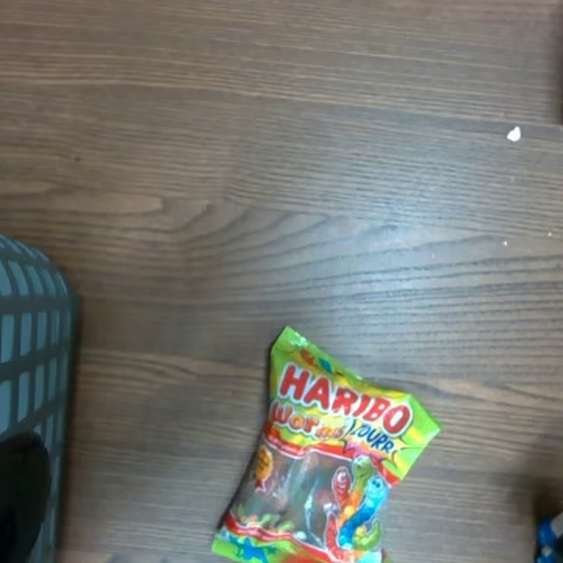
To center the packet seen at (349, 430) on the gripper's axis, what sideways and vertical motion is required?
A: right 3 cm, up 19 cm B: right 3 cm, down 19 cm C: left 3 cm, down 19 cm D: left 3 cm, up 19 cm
B
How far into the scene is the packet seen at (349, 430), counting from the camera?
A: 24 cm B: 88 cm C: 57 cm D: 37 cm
D
